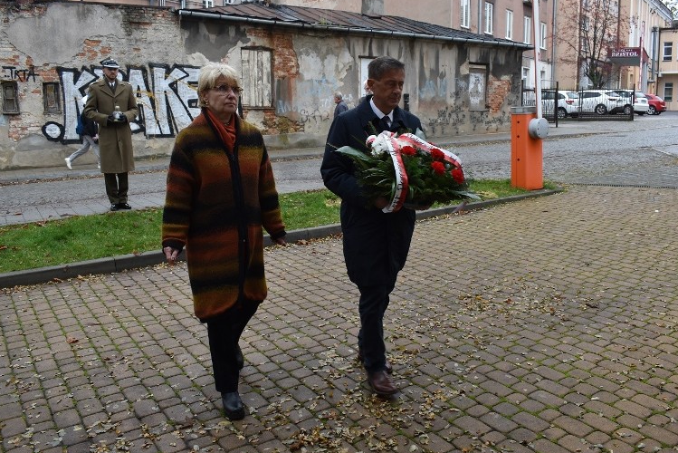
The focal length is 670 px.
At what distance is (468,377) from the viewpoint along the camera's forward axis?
445 cm

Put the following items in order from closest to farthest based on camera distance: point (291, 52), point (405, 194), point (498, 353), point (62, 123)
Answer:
point (405, 194) < point (498, 353) < point (62, 123) < point (291, 52)

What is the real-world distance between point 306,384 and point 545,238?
196 inches

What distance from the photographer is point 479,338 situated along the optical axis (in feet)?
16.9

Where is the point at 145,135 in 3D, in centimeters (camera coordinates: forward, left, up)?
(1895, 547, 257)

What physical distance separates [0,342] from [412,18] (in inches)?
1286

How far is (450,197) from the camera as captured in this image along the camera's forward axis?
159 inches

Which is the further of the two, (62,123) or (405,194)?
(62,123)

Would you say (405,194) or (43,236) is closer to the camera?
(405,194)

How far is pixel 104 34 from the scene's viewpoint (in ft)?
58.8

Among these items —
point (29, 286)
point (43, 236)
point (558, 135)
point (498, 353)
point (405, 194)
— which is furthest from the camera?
point (558, 135)

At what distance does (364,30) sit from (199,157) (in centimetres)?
2018

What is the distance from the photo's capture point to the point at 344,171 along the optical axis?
419 centimetres

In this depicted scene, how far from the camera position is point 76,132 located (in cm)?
1771

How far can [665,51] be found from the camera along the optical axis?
7119cm

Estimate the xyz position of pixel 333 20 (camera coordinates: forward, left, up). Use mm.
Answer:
(23312, 187, 7212)

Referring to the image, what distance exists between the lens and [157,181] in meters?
13.9

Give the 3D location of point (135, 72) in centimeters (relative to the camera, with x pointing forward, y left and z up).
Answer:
(1858, 563, 425)

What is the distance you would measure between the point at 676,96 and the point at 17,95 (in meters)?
71.6

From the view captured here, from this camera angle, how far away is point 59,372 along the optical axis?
15.3 feet

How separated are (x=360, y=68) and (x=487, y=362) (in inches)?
781

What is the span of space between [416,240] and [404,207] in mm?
4552
